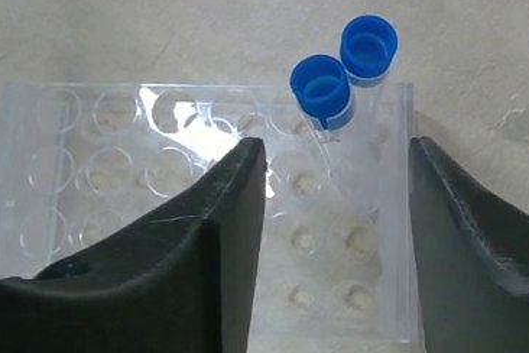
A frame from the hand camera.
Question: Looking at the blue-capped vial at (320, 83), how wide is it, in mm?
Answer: 12 mm

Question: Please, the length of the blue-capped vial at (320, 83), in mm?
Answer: 19 mm

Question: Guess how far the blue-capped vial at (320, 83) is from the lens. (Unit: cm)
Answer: 14.1 cm

